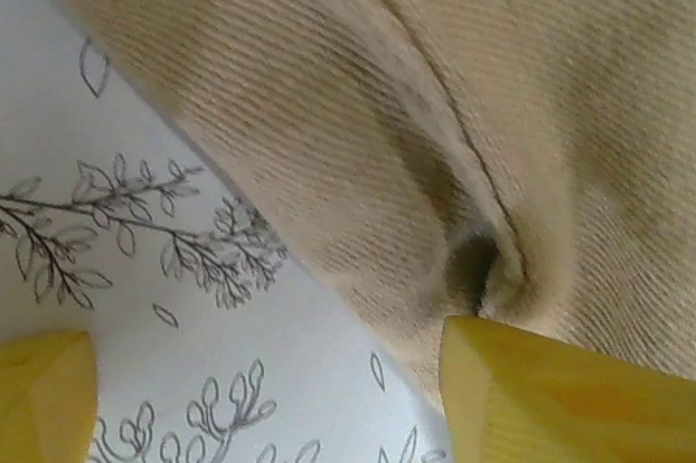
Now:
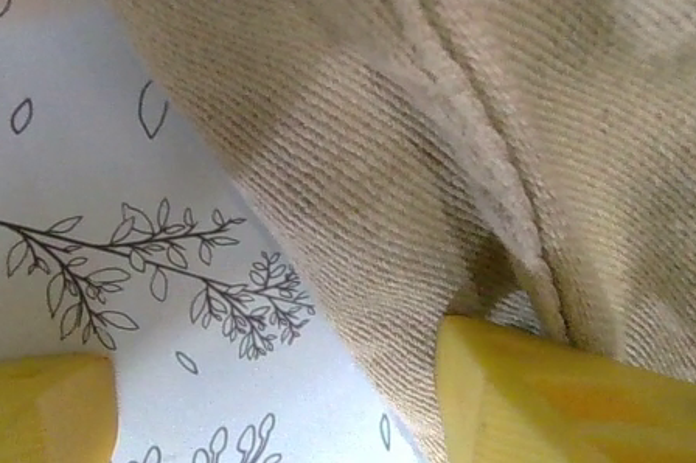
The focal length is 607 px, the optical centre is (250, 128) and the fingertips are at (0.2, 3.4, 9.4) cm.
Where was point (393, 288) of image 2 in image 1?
[348, 205]
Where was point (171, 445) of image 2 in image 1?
[162, 400]
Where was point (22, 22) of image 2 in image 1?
out of view
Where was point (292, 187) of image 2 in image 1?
[230, 111]
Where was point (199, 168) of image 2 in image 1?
[148, 120]
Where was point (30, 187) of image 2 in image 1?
out of view
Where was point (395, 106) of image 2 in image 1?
[310, 18]
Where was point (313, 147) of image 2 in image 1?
[242, 69]
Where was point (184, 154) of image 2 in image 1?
[131, 108]
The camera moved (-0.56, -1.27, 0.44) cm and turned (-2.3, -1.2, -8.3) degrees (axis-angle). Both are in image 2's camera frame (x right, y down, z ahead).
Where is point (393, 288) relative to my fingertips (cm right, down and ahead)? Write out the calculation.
Same point in image 1: (348, 205)
Lens distortion: small
Corrected for the turn = (348, 205) rotated by (2.3, 1.2, 8.3) degrees = (350, 195)
Disparity in y = 195 - 288 = -93 px
Pixels from centre = 195 - 128 = 67 px
Depth = (focal length * move down - pixels from centre * move ahead) / disparity = (607 * (-1.27) - 67 * 0.44) / (-93) = (-770.89 - 29.48) / (-93) = -800.37 / (-93) = 8.6 cm
Right of the camera = (x - centre x) * depth / focal length = (393 - 250) * 8.6 / 607 = 2.0 cm
Down from the camera = (y - centre y) * depth / focal length = (288 - 128) * 8.6 / 607 = 2.3 cm
Offset = (right, down, depth) - fingertips = (2.0, 2.3, 8.6) - (0.2, 3.4, 9.4) = (1.8, -1.1, -0.8) cm
Is that point where the fingertips would close? maybe
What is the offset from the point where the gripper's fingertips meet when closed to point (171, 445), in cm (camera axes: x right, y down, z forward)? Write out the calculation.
Same point in image 1: (162, 400)
Lens distortion: small
Corrected for the turn = (162, 400) rotated by (2.3, 1.2, 8.3) degrees = (140, 356)
Disparity in y = 356 - 445 = -89 px
Pixels from centre = 356 - 128 = 228 px
Depth = (focal length * move down - pixels from centre * move ahead) / disparity = (607 * (-1.27) - 228 * 0.44) / (-89) = (-770.89 - 100.32) / (-89) = -871.21 / (-89) = 9.8 cm
Right of the camera = (x - centre x) * depth / focal length = (171 - 250) * 9.8 / 607 = -1.3 cm
Down from the camera = (y - centre y) * depth / focal length = (445 - 128) * 9.8 / 607 = 5.1 cm
Offset = (right, down, depth) - fingertips = (-1.3, 5.1, 9.8) - (0.2, 3.4, 9.4) = (-1.5, 1.7, 0.4) cm
Is that point where the fingertips would close? maybe
